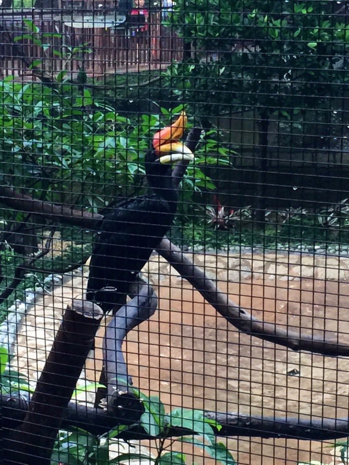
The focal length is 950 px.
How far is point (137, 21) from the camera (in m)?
2.291
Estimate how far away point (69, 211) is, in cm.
263.5
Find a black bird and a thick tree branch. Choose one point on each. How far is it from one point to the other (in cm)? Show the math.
Black bird: pixel (137, 222), depth ≈ 304.1 cm
Thick tree branch: pixel (116, 353), depth ≈ 235.5 cm
Gap across the image ≈ 33.4 cm
Depth gap = 304.1 - 235.5 = 68.6 cm
Straight-line distance = sqrt(gap across the image^2 + depth gap^2) = sqrt(33.4^2 + 68.6^2) = 76.3 cm
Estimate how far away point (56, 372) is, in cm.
227.7
